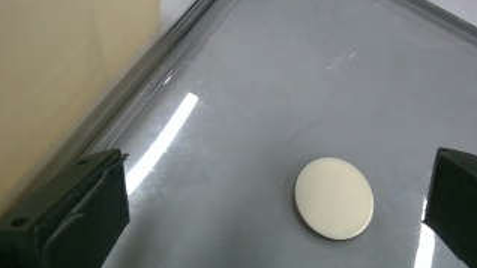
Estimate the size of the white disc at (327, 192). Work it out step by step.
Physical size ~ 3.6 cm
Edges: (303, 168), (364, 230)
Size in the image = sqrt((364 - 303)**2 + (230 - 168)**2) = 87 px
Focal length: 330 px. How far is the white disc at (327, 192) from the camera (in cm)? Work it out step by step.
Distance = focal length * physical size / size in the image = 330 * 3.6 / 87 = 13.7 cm
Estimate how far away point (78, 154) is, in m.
0.13
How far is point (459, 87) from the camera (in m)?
0.18
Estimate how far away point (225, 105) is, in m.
0.15
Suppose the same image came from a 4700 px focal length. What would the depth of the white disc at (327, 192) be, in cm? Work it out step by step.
Distance = focal length * physical size / size in the image = 4700 * 3.6 / 87 = 194.5 cm
